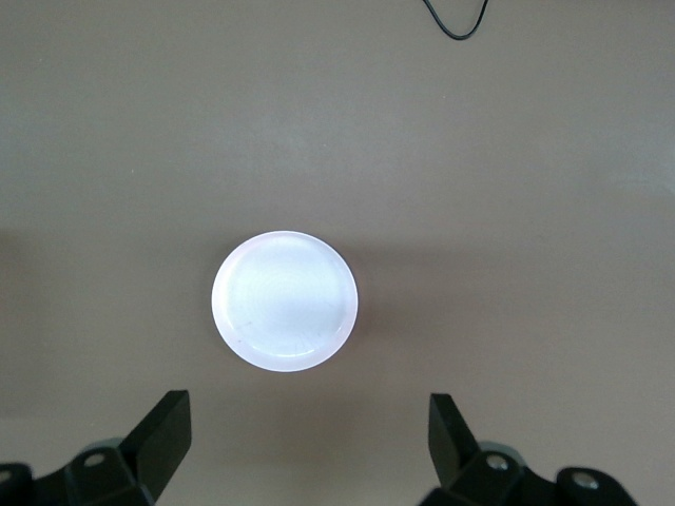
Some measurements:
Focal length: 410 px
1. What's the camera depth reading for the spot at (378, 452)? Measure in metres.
approximately 0.571 metres
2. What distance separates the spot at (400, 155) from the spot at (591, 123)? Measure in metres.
approximately 0.245 metres
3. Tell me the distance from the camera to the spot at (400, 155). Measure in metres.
approximately 0.508 metres
